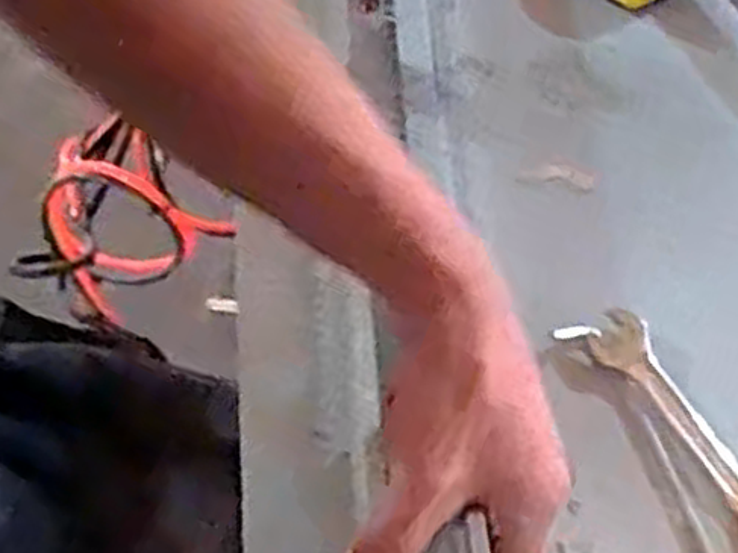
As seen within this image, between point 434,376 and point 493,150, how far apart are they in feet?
0.778

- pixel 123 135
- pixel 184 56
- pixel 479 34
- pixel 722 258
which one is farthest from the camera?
pixel 123 135

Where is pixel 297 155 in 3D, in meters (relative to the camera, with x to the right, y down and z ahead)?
(-0.026, -0.045, 0.405)

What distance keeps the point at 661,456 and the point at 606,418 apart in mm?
34

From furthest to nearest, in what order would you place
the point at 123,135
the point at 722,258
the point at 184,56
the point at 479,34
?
the point at 123,135 → the point at 479,34 → the point at 722,258 → the point at 184,56

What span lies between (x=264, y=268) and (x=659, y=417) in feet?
0.731

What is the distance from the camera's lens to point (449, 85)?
0.630 meters

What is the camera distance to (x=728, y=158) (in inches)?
23.56

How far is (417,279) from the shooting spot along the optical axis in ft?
1.325

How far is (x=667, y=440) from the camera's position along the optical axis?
52.8 cm

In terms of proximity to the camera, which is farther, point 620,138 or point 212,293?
point 212,293

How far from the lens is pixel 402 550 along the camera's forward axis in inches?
16.34

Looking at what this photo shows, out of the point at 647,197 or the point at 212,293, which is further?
the point at 212,293

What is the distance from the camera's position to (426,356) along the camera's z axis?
407 mm

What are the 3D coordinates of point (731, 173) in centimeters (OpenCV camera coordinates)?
(20.9, -6.0, 59.5)

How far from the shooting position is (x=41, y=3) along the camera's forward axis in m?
0.406

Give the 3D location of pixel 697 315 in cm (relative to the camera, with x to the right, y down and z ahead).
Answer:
(17.7, 2.1, 56.0)

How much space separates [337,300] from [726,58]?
28.1cm

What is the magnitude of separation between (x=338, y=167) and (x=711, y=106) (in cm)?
30.6

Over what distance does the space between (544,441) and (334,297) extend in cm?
18.2

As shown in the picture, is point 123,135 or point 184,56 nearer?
point 184,56

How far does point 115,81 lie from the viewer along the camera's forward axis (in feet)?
1.377

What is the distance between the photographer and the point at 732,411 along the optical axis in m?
0.534
